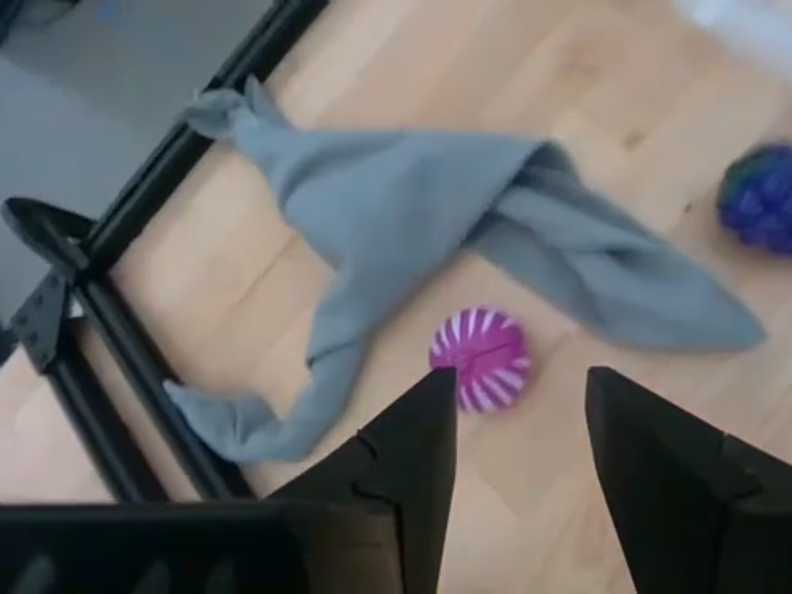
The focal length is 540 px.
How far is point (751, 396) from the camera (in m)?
0.262
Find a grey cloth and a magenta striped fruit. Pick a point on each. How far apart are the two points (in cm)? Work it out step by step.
Grey cloth: at (400, 197), depth: about 29.4 cm
Magenta striped fruit: at (480, 340), depth: about 26.6 cm
Gap in the image plane: about 8.9 cm
Depth gap = 29.4 - 26.6 = 2.8 cm
Distance = sqrt(gap in the image plane^2 + depth gap^2) = sqrt(8.9^2 + 2.8^2) = 9.3 cm
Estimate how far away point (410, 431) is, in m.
0.076
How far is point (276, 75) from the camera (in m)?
0.396
